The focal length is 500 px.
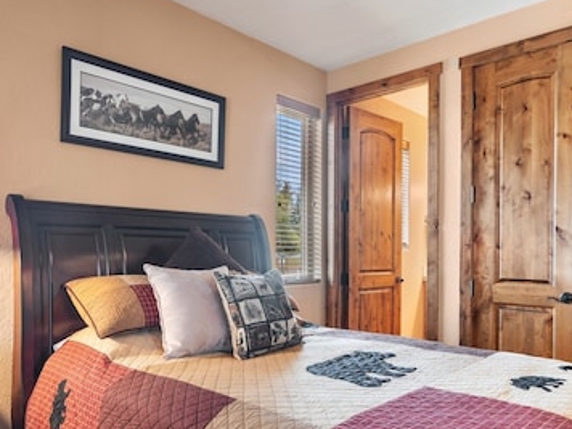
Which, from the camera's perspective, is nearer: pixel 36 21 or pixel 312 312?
pixel 36 21

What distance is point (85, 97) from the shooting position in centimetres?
257

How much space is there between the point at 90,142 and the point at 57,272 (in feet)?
2.43

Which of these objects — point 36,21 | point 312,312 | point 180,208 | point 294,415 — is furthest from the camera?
point 312,312

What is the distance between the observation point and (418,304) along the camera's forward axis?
518 centimetres

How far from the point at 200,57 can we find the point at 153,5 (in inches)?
15.9

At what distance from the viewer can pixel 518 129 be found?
322 cm

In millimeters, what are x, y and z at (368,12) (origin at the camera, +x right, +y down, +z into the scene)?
(505, -1246, 3222)

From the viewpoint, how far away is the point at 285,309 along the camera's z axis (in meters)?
2.20

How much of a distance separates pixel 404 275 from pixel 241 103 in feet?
8.25

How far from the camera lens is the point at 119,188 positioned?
2.70 metres

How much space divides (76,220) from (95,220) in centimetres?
10

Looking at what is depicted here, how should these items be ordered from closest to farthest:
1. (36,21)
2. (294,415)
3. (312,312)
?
(294,415)
(36,21)
(312,312)

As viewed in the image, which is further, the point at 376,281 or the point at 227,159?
the point at 376,281

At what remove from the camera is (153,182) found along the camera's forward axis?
9.41 ft

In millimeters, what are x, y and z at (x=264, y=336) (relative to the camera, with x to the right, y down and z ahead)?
(-93, 511, 2028)

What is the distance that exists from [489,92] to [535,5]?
534mm

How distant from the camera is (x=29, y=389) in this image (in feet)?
6.58

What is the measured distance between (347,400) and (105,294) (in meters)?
1.19

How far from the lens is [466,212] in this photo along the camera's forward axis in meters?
3.37

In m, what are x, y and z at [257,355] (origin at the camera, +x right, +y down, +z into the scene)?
(-0.12, 0.58, 1.97)

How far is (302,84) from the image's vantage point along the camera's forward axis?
3.99m
